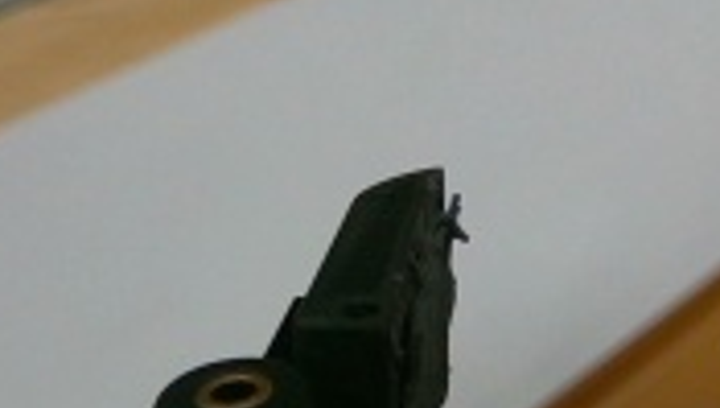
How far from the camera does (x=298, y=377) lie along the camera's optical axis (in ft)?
0.25

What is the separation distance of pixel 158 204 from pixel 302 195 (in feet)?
0.17

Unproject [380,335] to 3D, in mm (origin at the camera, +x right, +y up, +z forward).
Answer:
(2, -11, 75)

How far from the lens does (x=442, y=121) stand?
0.36 meters

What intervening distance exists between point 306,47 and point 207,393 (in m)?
0.33

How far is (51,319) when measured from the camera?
32.2cm

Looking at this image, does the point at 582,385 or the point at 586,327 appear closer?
the point at 582,385

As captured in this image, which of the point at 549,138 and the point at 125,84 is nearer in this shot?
the point at 549,138

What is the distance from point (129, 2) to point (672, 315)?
12.06 inches

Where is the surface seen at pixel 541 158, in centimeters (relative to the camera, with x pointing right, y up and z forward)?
(7.1, 1.8, 34.1)

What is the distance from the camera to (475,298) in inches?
11.96

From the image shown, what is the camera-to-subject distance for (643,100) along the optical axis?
35.3 centimetres

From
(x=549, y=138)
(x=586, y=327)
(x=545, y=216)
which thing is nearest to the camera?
(x=586, y=327)

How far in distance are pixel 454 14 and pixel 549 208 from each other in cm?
11.7

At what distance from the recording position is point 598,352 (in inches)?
11.21

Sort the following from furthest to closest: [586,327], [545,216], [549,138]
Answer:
[549,138] → [545,216] → [586,327]

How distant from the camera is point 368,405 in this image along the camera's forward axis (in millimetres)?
76

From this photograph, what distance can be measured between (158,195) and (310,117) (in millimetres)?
66

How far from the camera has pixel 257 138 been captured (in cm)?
36.5

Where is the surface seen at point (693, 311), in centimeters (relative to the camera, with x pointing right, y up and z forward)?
(11.0, -3.5, 28.1)

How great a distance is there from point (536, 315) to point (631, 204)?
0.06m

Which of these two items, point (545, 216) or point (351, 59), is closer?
point (545, 216)

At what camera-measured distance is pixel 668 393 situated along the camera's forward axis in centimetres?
26.9
